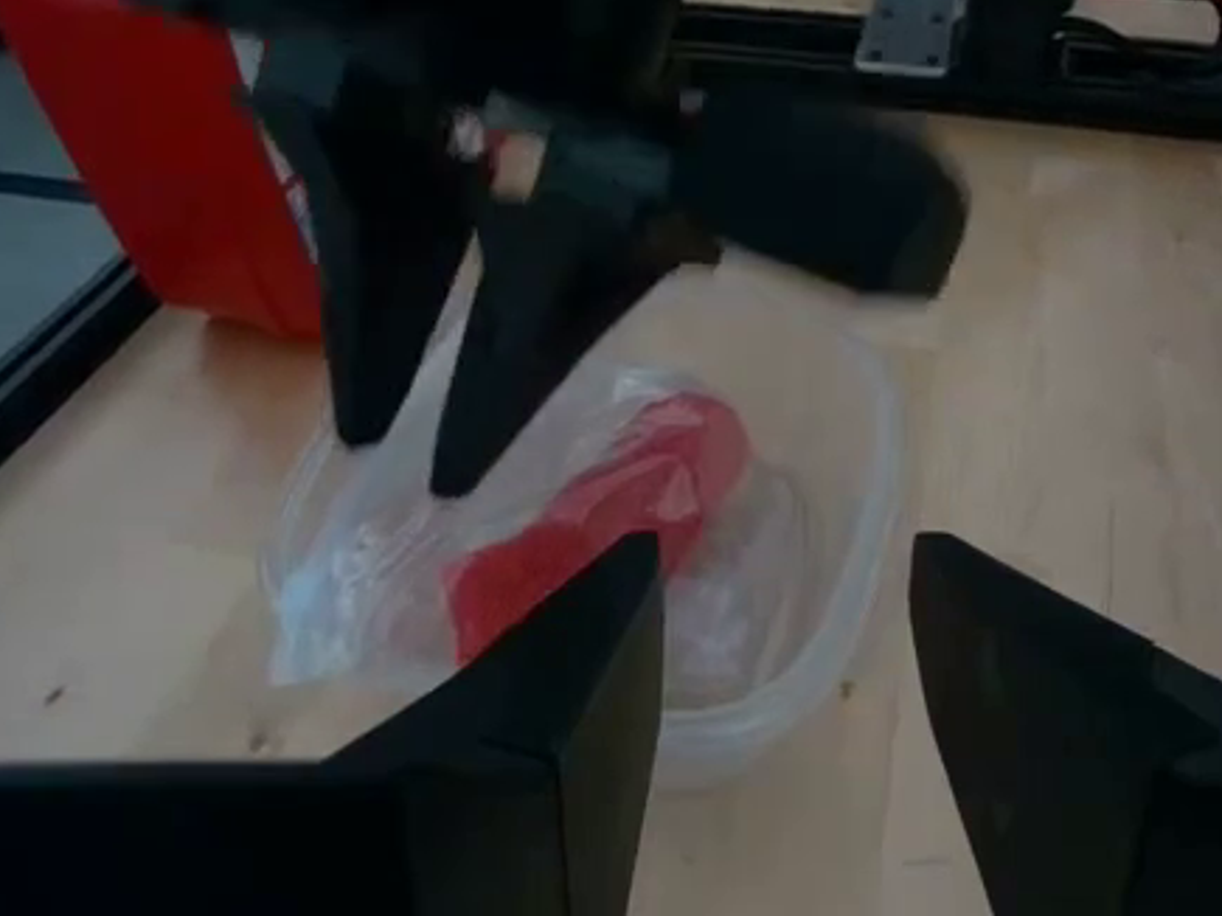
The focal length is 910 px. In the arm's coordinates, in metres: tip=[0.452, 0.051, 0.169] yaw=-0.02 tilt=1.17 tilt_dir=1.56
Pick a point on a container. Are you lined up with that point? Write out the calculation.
Container: at (712, 330)
Spot straight below the gripper: below the picture
Offset right in the picture: about -0.012 m
Offset up in the picture: about 0.241 m
Picture right, in the arm's axes = (cos(yaw), sin(yaw)) = (cos(-0.02), sin(-0.02)) = (1.000, -0.020)
Picture up, in the arm's axes = (-sin(yaw), cos(yaw)) = (0.020, 1.000)
Move = offset right * picture right + offset up * picture up = -0.012 * (1.000, -0.020) + 0.241 * (0.020, 1.000) = (-0.007, 0.241) m
Target = tip + move = (0.452, 0.051) + (-0.007, 0.241) = (0.445, 0.292) m
Length of the move = sqrt((-0.007)^2 + 0.241^2) = 0.241 m
Lined up (within 0.02 m)? 0.241 >= 0.02, so no
